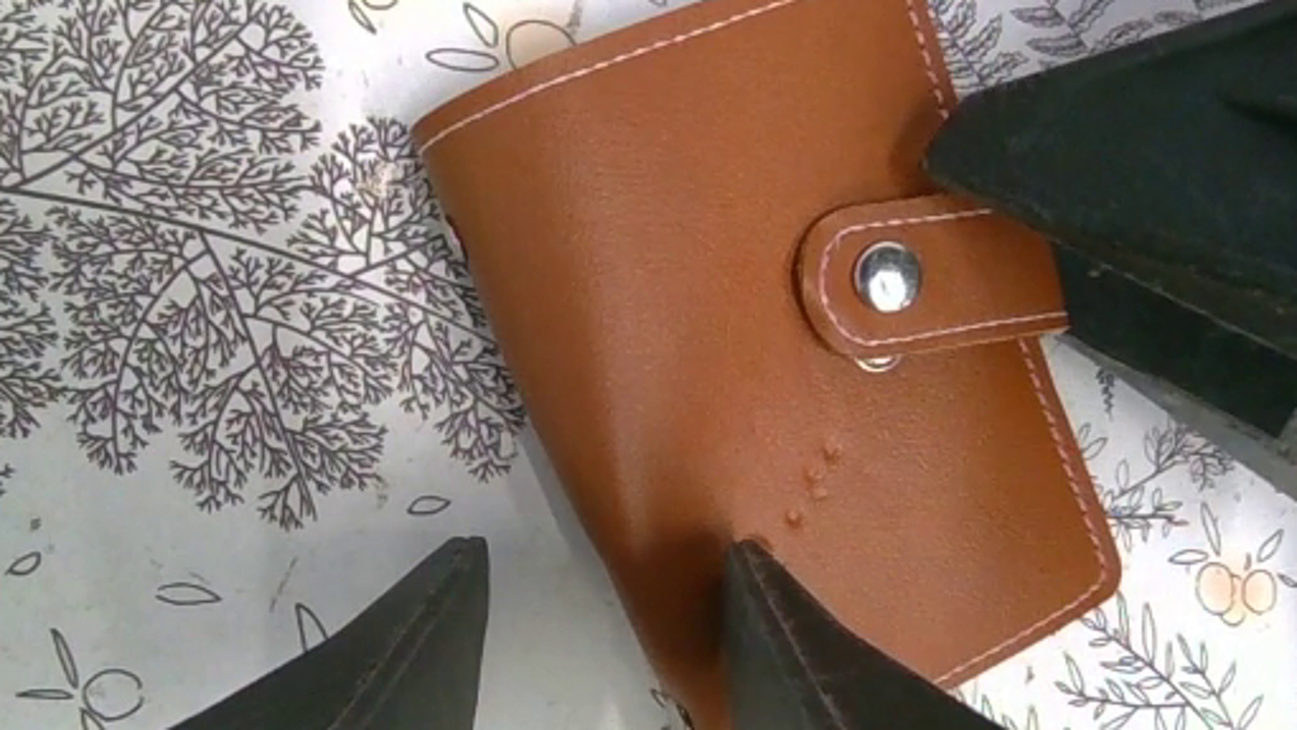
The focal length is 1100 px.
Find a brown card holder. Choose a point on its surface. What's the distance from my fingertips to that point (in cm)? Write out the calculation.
Where the fingertips would meet: at (601, 564), depth ≈ 14.9 cm
Brown card holder: at (677, 174), depth ≈ 14.7 cm
Ahead = object depth - fingertip depth = 14.7 - 14.9 = -0.2 cm
Right of the fingertips ≈ 1.0 cm
Down from the fingertips ≈ -5.2 cm
Total distance = sqrt(ahead^2 + right^2 + down^2) = sqrt((-0.2)^2 + 1.0^2 + (-5.2)^2) = 5.3 cm
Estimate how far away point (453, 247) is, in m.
0.15
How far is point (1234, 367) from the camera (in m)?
0.16
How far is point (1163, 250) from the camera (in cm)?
12.7
